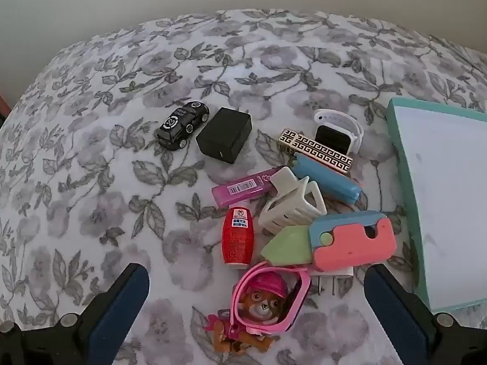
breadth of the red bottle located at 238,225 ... 0.027 m
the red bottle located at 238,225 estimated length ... 0.052 m
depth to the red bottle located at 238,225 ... 0.218 m
